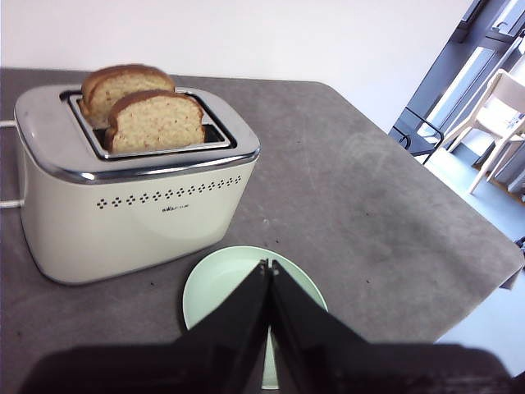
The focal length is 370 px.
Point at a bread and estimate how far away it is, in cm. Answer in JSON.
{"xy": [107, 85], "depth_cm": 38.8}
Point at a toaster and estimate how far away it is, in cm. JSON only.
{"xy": [104, 215], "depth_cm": 36.7}
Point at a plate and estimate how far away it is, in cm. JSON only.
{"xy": [221, 271], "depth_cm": 51.9}
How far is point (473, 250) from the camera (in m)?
0.82
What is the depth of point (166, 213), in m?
0.42
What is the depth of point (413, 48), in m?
1.48
